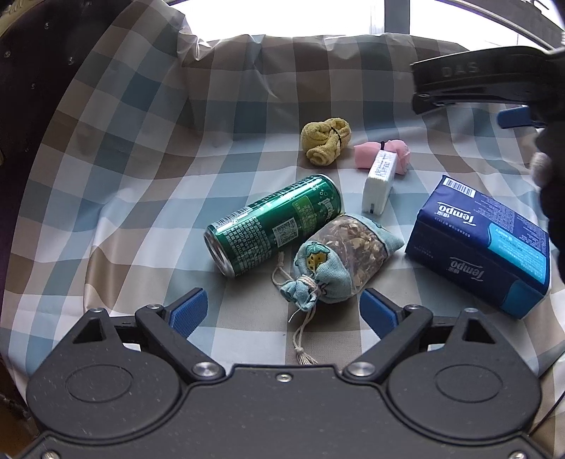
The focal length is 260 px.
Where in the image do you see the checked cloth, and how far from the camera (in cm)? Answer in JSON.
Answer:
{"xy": [141, 177], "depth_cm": 42.4}

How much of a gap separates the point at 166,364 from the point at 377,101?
529 mm

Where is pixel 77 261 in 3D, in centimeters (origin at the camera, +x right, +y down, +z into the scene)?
(-29.7, 4.4, 28.7)

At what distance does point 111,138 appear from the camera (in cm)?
38.4

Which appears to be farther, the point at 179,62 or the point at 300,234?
the point at 179,62

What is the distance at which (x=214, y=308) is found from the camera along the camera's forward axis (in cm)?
23.7

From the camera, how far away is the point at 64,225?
33.1 centimetres

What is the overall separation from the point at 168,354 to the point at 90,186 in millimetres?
449

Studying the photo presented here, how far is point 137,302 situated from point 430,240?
1.003 feet

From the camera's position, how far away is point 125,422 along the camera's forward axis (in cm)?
3.6

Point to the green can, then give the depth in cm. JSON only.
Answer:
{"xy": [274, 226], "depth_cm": 24.8}

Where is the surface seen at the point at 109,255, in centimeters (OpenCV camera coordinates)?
(-22.7, 3.2, 28.5)

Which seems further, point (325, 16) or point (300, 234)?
point (325, 16)

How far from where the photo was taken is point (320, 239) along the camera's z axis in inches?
9.04

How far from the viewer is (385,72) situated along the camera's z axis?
0.421m

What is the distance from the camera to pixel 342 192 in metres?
0.351

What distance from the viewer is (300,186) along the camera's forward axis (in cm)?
27.5

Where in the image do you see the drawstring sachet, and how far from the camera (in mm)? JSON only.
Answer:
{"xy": [339, 261], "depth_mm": 211}

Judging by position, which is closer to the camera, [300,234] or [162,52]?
[300,234]

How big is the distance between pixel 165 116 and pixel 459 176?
0.547 meters
